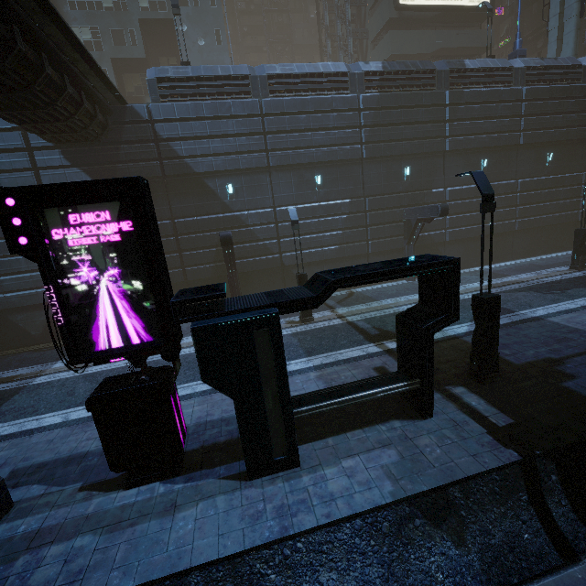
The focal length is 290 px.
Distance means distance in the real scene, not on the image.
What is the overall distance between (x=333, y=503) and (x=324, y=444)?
1.43 meters

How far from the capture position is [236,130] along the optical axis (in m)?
16.6

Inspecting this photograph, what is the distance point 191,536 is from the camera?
197 inches

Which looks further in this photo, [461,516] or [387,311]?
[387,311]

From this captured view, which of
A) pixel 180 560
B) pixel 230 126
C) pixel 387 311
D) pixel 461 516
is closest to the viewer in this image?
pixel 180 560

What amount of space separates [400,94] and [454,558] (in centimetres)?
2170

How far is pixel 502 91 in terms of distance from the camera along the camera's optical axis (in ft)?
64.2

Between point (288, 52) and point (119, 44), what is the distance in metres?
35.2

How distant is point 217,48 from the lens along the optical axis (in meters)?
27.7

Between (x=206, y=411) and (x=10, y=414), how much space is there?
6.93m

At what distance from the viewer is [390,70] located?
718 inches

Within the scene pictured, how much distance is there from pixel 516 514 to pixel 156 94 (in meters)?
21.3

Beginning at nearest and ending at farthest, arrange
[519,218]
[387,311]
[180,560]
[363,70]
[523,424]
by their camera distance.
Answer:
[180,560], [523,424], [387,311], [363,70], [519,218]

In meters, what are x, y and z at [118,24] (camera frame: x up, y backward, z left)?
(23.59, -25.72, 15.31)

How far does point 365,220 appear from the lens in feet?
63.7

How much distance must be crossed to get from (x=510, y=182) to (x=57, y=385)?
95.2 ft

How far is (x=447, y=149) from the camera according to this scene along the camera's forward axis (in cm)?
1961

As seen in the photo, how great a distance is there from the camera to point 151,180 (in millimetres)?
16359

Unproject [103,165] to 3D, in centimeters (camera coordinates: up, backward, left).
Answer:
(685, -1572, 1019)

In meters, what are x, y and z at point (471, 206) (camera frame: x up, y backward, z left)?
(6.15, -20.83, -12.66)

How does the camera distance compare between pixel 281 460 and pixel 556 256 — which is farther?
pixel 556 256

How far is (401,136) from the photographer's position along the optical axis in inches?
737
